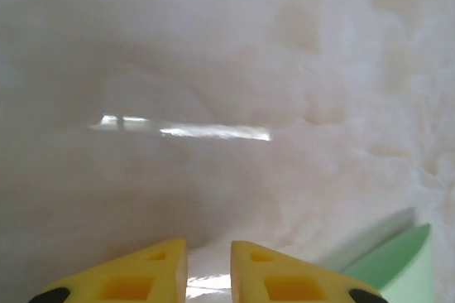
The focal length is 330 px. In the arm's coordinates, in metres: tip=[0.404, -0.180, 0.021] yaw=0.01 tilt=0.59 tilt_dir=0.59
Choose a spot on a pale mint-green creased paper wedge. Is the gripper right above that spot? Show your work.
Pale mint-green creased paper wedge: pixel (397, 268)
Where the gripper would land: (197, 244)
Offset right in the picture ≈ 0.074 m
Offset up in the picture ≈ -0.019 m
Picture right, in the arm's axes = (cos(yaw), sin(yaw)) = (cos(0.01), sin(0.01)) = (1.000, 0.010)
Picture up, in the arm's axes = (-sin(yaw), cos(yaw)) = (-0.010, 1.000)
Move = offset right * picture right + offset up * picture up = 0.074 * (1.000, 0.010) + (-0.019) * (-0.010, 1.000) = (0.074, -0.018) m
Target = tip + move = (0.404, -0.180) + (0.074, -0.018) = (0.478, -0.198) m
Length of the move = sqrt(0.074^2 + (-0.018)^2) = 0.076 m
Lined up (within 0.02 m)? 0.076 >= 0.02, so no
